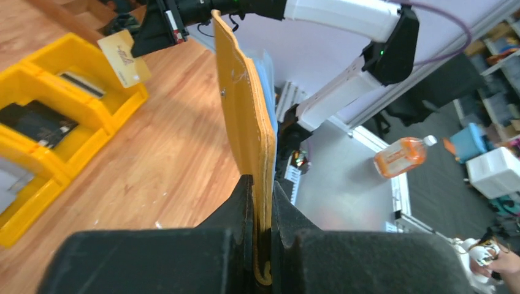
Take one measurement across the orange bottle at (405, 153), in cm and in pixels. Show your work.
Real size ≈ 10.3 cm
Opposite edges: (399, 139), (413, 168)
Apparent size = √((413 − 399)² + (168 − 139)²) = 32 px
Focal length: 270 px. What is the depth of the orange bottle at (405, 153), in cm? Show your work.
Depth = focal length × real size ÷ apparent size = 270 × 10.3 ÷ 32 = 86.9 cm
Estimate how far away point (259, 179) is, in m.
0.101
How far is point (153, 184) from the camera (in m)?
0.533
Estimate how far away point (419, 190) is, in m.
2.585
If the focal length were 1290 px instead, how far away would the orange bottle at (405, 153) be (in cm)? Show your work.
Depth = focal length × real size ÷ apparent size = 1290 × 10.3 ÷ 32 = 415.2 cm
